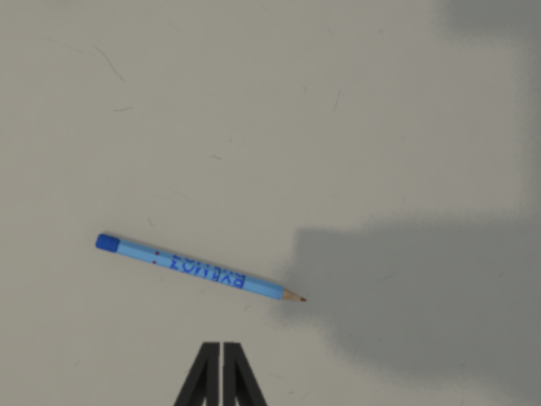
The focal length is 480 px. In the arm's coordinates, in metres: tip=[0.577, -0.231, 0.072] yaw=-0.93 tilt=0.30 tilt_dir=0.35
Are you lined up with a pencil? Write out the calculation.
Pencil: at (194, 268)
Spot straight below the gripper: (206, 271)
Error right in the picture ≈ -0.005 m
Error up in the picture ≈ 0.001 m
Picture right, in the arm's axes = (cos(yaw), sin(yaw)) = (cos(-0.93), sin(-0.93)) = (0.598, -0.802)
Picture up, in the arm's axes = (-sin(yaw), cos(yaw)) = (0.802, 0.598)
Move = error right · picture right + error up · picture up = -0.005 · (0.598, -0.802) + 0.001 · (0.802, 0.598) = (-0.002, 0.005) m
New position = tip + move = (0.577, -0.231) + (-0.002, 0.005) = (0.575, -0.226) m
Length of the move = √((-0.002)² + 0.005²) = 0.005 m
Lined up (within 0.02 m)? 0.005 < 0.02, so yes
